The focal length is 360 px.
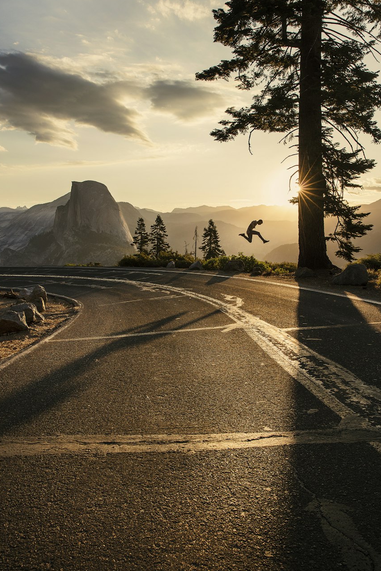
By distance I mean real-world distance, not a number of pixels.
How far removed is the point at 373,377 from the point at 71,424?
9.14 ft

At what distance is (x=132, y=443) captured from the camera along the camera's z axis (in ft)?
8.13

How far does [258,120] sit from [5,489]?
15.3 m

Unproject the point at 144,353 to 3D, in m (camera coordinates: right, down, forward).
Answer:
(-0.61, 0.90, 4.74)

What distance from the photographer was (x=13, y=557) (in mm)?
1590

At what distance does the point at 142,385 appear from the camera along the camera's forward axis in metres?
3.60

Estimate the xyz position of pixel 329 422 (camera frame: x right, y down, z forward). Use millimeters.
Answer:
(1021, 1004, 2633)

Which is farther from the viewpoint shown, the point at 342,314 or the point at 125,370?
the point at 342,314

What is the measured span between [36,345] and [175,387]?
3.11 meters

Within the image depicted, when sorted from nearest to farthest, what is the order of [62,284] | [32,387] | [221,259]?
1. [32,387]
2. [62,284]
3. [221,259]

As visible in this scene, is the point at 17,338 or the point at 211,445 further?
the point at 17,338

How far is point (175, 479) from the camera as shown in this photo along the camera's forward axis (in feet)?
6.78

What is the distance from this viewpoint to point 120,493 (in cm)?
197

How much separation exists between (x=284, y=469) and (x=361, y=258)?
13.3 meters

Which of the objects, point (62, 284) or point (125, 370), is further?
point (62, 284)

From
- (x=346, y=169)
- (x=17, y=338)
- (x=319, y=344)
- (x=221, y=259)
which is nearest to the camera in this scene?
(x=319, y=344)

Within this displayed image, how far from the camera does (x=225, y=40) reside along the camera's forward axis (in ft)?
45.5

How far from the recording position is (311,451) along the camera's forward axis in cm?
228

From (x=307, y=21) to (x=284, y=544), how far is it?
1575cm

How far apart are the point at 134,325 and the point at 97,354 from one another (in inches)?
72.6

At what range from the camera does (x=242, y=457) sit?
7.42ft

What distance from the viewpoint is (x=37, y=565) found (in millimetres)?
1538

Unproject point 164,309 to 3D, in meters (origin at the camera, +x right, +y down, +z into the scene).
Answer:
(-0.58, 0.55, 8.08)
